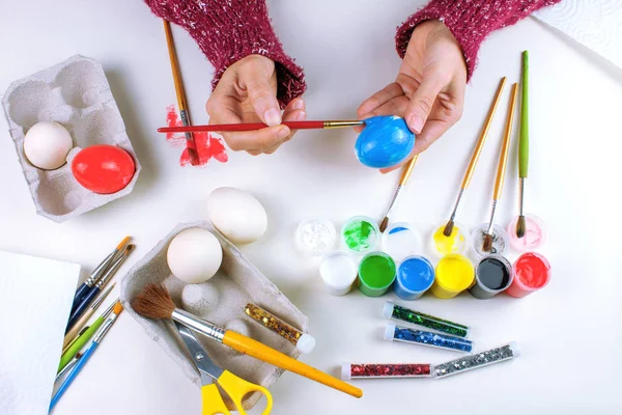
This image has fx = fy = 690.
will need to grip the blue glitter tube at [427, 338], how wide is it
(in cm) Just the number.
1.3
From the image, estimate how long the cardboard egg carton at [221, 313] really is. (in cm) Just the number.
17.1
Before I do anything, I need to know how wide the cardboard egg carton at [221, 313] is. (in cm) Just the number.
11.7
